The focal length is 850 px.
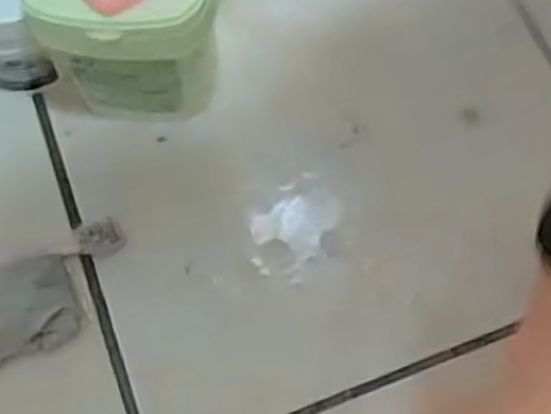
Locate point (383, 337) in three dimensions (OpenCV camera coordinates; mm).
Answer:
(58, 70, 458)

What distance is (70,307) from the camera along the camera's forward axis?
1.479ft

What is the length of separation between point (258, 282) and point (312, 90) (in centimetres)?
13.3

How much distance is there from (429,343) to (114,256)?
7.00 inches

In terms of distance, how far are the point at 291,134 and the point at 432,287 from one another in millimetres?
125

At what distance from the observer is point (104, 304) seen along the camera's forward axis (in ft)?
1.505

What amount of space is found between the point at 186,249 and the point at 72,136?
10.3cm

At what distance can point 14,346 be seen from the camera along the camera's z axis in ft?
1.449

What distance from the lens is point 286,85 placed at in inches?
20.79

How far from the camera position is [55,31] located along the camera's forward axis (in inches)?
16.36

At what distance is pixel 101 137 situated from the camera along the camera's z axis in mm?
506

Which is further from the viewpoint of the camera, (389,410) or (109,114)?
(109,114)

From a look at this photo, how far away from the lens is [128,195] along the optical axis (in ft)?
1.590

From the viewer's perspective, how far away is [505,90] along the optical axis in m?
0.515

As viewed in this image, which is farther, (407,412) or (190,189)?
(190,189)

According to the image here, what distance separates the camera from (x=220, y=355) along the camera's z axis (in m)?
0.452

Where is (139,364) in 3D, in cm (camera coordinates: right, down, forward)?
(-7.0, 8.1, 44.4)

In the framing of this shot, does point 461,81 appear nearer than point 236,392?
No

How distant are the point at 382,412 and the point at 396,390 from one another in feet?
0.045

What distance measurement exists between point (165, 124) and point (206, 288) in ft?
0.346

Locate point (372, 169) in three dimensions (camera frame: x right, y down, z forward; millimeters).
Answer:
(57, -22, 499)
